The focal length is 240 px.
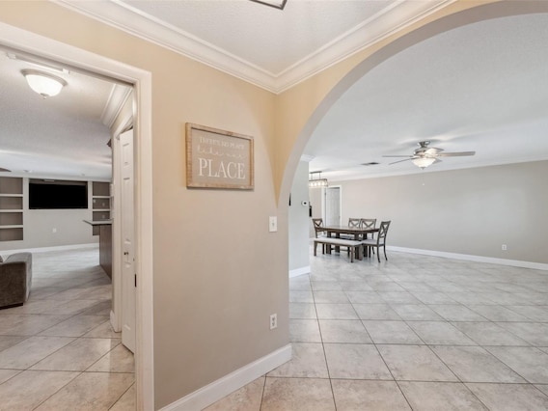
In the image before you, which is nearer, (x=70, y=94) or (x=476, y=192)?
(x=70, y=94)

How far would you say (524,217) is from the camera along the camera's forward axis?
4.89 metres

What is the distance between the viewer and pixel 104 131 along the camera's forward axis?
320 cm

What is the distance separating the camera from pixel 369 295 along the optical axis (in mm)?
3573

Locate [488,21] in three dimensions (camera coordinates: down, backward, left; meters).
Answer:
(-1.13, -1.40, -1.32)

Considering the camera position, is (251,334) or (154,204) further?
(251,334)

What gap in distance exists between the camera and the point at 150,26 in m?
1.39

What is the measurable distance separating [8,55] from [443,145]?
17.5 ft

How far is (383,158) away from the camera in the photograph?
5320 millimetres

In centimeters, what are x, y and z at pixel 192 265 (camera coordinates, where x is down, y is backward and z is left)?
(39, -159, 53)

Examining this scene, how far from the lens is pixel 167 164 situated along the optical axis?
4.90ft

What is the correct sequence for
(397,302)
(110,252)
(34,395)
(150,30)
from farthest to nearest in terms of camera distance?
(110,252), (397,302), (34,395), (150,30)

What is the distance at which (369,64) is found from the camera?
4.74ft

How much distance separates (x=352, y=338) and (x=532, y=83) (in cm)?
294

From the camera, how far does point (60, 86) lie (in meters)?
1.87

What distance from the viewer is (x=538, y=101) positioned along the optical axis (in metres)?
2.39

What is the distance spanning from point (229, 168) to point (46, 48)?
103 cm

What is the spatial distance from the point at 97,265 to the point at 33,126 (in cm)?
360

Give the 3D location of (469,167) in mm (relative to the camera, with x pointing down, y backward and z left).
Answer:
(-936, -5645, -4833)

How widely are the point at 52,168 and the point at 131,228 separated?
242 inches

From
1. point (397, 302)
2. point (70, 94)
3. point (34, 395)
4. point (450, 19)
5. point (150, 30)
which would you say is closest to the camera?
point (450, 19)

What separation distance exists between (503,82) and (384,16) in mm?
1669

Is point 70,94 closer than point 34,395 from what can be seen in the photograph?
No
